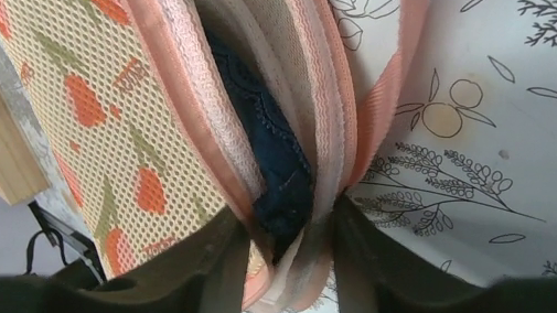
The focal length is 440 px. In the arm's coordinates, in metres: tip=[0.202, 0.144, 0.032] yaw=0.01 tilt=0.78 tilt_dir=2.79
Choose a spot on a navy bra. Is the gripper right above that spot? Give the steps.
Navy bra: at (263, 142)
Going straight down, the gripper lands at: (329, 174)
Gap right in the image ≈ -0.003 m
Gap up in the image ≈ 0.029 m
Image right, in the arm's axes = (cos(yaw), sin(yaw)) = (cos(0.01), sin(0.01)) = (1.000, 0.010)
Image up, in the arm's axes = (-sin(yaw), cos(yaw)) = (-0.010, 1.000)
Move = gap right × image right + gap up × image up = -0.003 × (1.000, 0.010) + 0.029 × (-0.010, 1.000) = (-0.003, 0.029) m
New position = tip + move = (0.202, 0.144) + (-0.003, 0.029) = (0.199, 0.173) m
Length of the move = √((-0.003)² + 0.029²) = 0.029 m
Lined up (within 0.02 m)? 0.029 ≥ 0.02, so no
